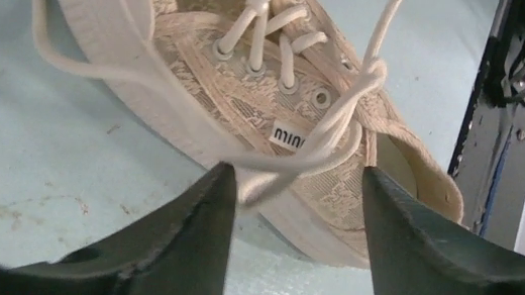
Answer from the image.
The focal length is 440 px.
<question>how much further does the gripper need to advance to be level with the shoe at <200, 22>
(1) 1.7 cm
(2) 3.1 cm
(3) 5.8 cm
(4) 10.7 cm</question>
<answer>(3)</answer>
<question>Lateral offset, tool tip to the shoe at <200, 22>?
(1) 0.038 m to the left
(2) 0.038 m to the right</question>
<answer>(1)</answer>
